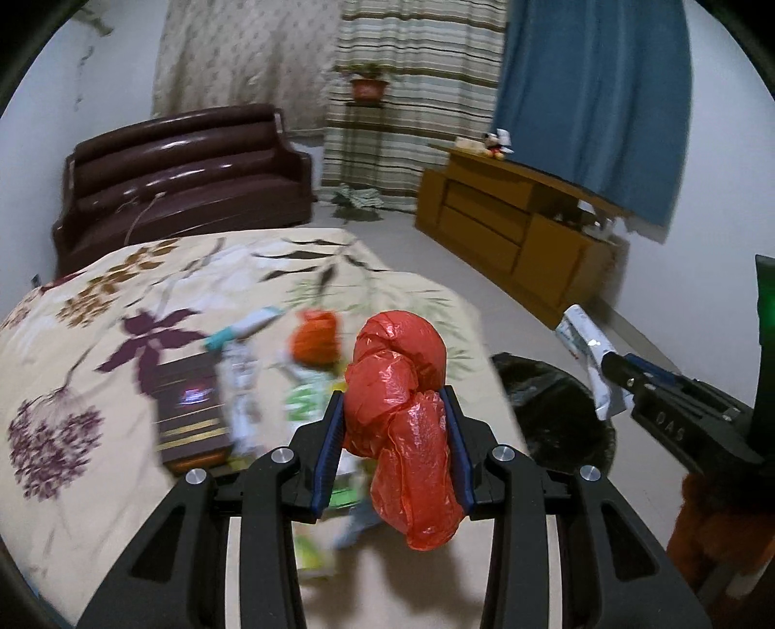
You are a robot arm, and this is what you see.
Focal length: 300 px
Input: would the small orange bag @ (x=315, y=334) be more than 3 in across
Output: no
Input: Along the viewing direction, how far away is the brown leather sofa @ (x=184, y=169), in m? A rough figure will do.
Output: 1.55
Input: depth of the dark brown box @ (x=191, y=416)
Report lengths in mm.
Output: 153
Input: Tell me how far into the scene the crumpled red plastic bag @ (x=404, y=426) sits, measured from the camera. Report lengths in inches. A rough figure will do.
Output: 4
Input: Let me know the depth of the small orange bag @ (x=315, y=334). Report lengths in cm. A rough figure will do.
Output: 21
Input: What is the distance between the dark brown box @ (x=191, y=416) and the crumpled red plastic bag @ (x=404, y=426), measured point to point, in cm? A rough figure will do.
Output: 15
